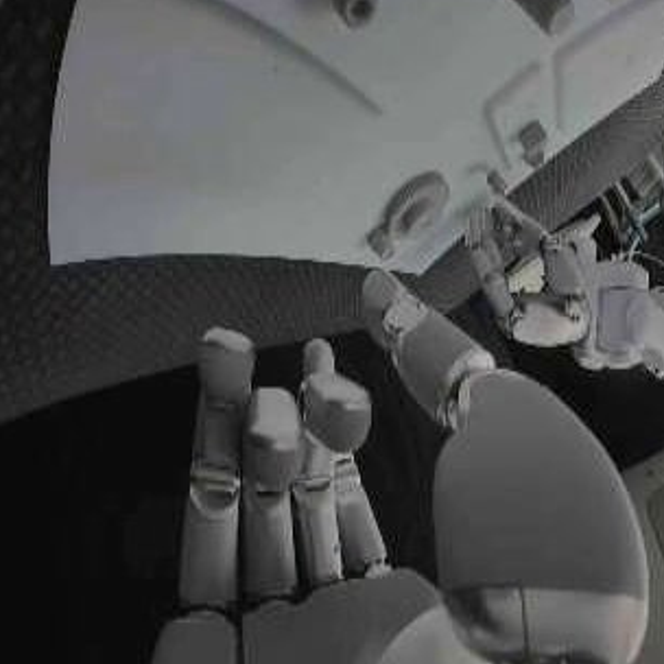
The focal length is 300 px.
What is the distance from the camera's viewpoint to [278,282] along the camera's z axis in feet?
0.816

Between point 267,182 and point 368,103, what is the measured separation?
0.064m

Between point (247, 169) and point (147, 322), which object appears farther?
point (147, 322)

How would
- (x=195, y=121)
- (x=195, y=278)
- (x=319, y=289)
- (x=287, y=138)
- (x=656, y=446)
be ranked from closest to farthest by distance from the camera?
(x=195, y=121) < (x=287, y=138) < (x=195, y=278) < (x=319, y=289) < (x=656, y=446)

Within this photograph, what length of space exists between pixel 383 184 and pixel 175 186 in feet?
0.452

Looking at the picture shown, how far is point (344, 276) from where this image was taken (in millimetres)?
297

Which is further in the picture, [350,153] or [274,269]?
[274,269]

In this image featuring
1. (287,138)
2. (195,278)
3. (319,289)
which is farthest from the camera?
(319,289)

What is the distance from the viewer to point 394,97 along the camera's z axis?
14.7 cm

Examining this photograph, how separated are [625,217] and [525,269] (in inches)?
20.04

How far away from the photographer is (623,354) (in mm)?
222

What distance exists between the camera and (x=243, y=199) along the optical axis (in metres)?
0.163

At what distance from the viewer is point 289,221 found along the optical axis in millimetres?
196

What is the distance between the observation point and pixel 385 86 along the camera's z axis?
0.138m

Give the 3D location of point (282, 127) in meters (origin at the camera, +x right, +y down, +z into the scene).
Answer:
(-0.027, -0.083, 0.139)

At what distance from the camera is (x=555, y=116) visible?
19.5cm

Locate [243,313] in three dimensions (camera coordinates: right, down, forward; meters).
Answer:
(-0.077, -0.014, 0.255)

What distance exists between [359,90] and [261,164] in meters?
0.058

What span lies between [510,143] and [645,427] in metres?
2.631

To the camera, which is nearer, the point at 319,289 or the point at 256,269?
the point at 256,269

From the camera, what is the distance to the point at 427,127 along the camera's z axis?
175 mm

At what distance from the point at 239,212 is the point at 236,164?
29 millimetres

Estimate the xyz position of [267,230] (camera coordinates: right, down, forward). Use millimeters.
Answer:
(-43, -54, 192)
